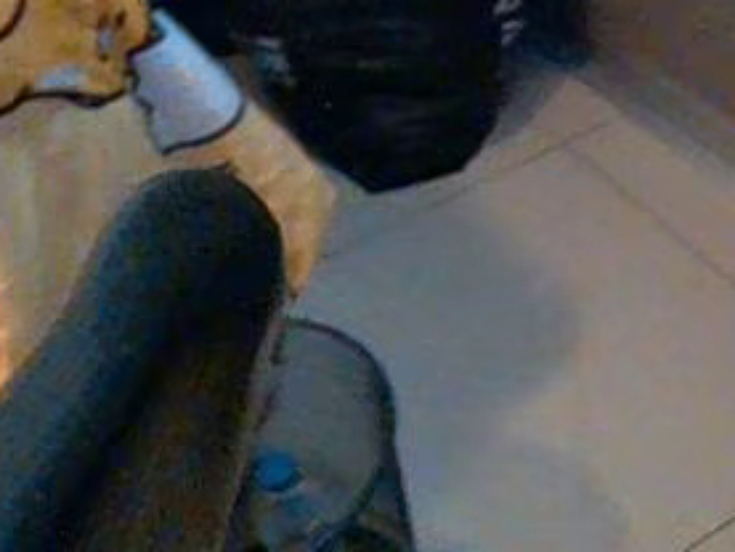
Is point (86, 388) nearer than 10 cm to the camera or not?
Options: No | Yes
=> Yes
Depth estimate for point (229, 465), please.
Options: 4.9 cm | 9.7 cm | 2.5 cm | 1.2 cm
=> 9.7 cm
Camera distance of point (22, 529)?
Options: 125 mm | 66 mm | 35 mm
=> 66 mm
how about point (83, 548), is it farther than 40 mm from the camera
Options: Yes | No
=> Yes
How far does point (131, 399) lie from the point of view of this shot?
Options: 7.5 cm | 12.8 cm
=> 7.5 cm
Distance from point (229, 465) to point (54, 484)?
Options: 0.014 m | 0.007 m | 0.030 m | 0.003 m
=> 0.030 m
